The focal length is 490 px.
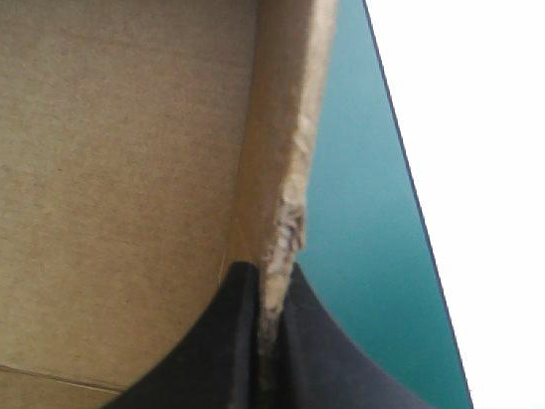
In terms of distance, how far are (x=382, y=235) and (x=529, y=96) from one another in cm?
12.7

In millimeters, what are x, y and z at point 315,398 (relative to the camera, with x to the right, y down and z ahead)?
(6, 26, 69)

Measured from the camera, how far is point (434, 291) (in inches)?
12.03

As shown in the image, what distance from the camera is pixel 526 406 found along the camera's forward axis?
32.5cm

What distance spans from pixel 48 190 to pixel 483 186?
9.66 inches

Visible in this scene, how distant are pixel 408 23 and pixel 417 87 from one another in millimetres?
38

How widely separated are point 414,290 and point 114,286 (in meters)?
0.182

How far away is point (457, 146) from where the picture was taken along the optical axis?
301mm

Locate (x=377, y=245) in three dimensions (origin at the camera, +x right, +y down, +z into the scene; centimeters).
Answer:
(6.2, 2.4, 29.6)

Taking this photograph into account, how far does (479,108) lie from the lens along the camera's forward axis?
0.989 feet

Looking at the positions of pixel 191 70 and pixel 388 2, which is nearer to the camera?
pixel 191 70

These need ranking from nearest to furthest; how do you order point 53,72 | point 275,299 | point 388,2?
point 275,299 → point 53,72 → point 388,2

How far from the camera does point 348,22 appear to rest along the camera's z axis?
280 mm

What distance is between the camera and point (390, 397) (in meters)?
0.070

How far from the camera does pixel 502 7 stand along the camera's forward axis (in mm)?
298

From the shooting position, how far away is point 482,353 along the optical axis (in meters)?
0.316

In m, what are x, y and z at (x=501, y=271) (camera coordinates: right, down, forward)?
(0.141, 0.041, 0.314)

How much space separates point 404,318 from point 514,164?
4.60 inches

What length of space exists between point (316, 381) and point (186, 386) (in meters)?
0.019

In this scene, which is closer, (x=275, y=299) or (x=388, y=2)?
(x=275, y=299)

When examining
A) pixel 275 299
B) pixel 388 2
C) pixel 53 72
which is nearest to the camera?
pixel 275 299

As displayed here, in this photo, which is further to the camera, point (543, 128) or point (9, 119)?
point (543, 128)

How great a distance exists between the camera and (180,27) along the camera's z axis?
7.66 inches
